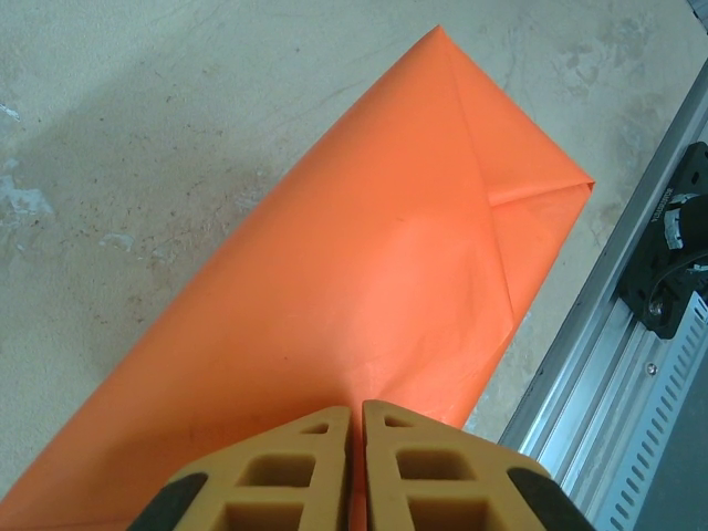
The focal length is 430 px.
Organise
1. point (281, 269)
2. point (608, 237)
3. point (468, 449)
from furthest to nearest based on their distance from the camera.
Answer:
point (608, 237) > point (281, 269) > point (468, 449)

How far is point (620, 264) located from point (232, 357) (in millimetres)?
373

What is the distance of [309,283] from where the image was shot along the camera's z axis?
3.66 inches

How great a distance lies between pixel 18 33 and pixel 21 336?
0.146 metres

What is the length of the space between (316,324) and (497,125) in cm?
7.4

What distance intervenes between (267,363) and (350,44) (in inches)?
10.02

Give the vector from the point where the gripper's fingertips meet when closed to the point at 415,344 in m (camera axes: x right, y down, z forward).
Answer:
(0.014, -0.015, 0.006)

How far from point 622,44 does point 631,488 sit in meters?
0.389

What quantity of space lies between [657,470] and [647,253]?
0.179m

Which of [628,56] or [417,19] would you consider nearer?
[417,19]

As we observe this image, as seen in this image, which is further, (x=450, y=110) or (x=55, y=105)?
(x=55, y=105)

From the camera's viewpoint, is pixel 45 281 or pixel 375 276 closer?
pixel 375 276

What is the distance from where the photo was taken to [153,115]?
9.00 inches

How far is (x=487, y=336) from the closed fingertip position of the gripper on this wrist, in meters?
0.039

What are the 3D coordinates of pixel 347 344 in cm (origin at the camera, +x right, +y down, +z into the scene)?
(0.0, 1.8, 9.4)

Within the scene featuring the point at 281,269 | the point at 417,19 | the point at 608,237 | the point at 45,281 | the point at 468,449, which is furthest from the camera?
the point at 608,237

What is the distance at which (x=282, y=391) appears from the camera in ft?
0.291

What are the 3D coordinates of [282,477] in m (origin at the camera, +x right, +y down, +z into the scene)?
(-0.011, 0.037, 0.073)

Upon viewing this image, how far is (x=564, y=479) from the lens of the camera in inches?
12.29

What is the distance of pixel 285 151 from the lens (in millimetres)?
256

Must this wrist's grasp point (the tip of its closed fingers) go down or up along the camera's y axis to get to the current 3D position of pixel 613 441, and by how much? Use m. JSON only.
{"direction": "down", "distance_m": 0.107}

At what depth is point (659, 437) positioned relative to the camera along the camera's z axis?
35.6 centimetres

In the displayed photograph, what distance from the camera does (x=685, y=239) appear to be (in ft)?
1.183

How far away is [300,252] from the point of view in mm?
94

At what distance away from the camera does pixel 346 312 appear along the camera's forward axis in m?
0.095

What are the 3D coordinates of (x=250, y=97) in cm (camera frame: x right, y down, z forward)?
(-5.8, -9.6, 25.1)

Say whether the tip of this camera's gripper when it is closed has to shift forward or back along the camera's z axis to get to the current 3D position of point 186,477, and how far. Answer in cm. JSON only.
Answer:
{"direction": "back", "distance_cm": 3.1}
